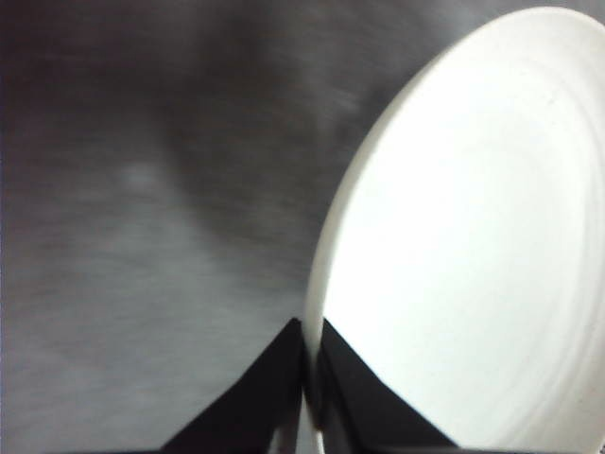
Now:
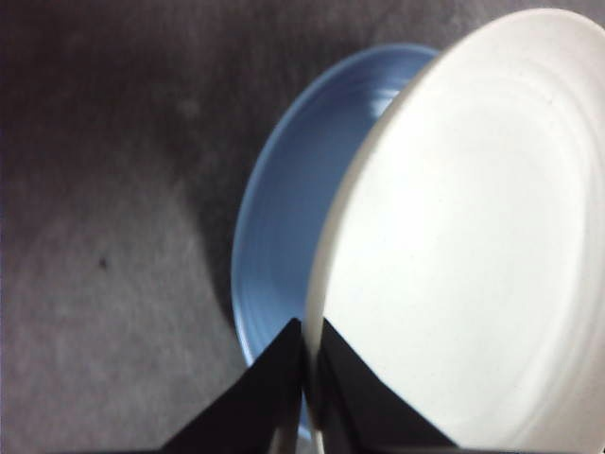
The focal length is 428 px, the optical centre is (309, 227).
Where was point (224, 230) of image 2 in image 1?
hidden
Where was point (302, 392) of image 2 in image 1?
on the gripper
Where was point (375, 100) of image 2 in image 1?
hidden
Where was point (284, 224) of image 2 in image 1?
hidden
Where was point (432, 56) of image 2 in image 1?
hidden
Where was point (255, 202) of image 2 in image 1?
hidden
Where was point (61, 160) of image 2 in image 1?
[277, 129]
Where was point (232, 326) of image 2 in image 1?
hidden
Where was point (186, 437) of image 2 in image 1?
on the gripper
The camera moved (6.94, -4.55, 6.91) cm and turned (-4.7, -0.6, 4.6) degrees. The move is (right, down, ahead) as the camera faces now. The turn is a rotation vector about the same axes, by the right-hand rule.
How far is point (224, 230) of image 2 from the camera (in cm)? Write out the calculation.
In image 1: hidden, so can't triangulate
Depth by eye ~ 19.2 cm
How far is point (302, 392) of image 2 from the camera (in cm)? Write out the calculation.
In image 1: it moves with the camera, so can't triangulate
Depth by eye ~ 11.2 cm
